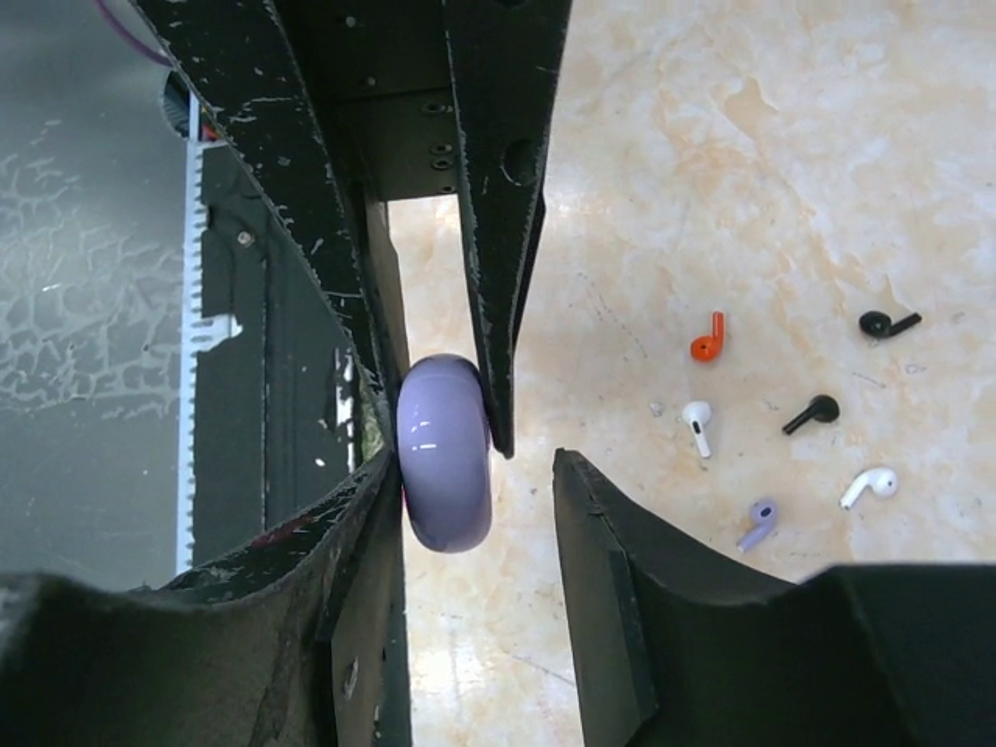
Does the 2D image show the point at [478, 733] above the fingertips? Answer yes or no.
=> No.
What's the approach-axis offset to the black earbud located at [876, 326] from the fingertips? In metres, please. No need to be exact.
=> ~0.16 m.
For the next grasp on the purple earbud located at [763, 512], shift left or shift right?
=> Right.
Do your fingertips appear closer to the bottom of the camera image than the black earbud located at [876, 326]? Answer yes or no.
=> Yes.
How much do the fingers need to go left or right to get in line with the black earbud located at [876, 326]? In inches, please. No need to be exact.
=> 9 in right.
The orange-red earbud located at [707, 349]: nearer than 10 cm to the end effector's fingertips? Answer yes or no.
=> No.
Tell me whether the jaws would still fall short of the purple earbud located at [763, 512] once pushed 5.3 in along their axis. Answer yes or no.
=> No.
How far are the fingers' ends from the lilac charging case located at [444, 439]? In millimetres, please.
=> ~17 mm.
